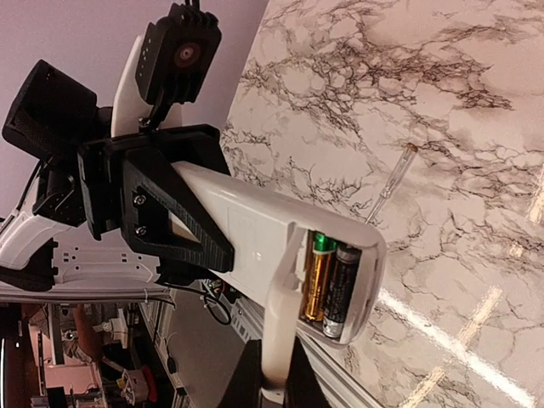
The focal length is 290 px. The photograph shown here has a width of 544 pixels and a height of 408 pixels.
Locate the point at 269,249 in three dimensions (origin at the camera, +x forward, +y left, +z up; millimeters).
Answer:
(116, -2, -19)

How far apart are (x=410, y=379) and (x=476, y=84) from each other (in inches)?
13.76

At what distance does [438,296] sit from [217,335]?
1.585 feet

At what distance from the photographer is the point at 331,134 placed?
0.416m

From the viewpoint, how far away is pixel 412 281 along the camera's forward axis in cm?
30.0

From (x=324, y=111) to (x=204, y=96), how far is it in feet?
1.163

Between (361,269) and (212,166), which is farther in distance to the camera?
(212,166)

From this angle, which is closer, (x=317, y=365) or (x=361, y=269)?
(x=361, y=269)

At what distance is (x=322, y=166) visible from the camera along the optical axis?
42.5 centimetres

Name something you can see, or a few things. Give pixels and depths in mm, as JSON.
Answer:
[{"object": "dark battery", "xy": [342, 288], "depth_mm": 100}, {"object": "golden-orange battery", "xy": [316, 274], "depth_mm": 104}]

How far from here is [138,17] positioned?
0.503 meters

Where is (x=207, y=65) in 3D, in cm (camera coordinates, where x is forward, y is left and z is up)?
(14.8, 3.2, 7.5)

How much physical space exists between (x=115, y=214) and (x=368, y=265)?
15.3 centimetres

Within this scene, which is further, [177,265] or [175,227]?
[177,265]

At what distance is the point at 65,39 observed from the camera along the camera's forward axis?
44.0 cm

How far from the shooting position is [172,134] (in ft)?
0.577

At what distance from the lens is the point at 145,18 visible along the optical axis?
512 mm

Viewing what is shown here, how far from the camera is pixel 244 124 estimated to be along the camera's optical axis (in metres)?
0.598
